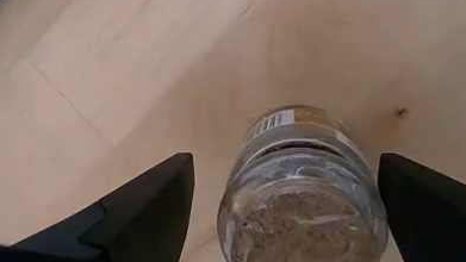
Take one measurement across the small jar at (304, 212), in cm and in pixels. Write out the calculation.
Physical span ~ 3.9 cm
Opposite edges: (229, 179), (385, 248)
Span in pixels = sqrt((385 - 229)**2 + (248 - 179)**2) = 171 px
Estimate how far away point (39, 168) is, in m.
0.142
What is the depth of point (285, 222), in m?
0.081
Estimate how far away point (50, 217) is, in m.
0.146
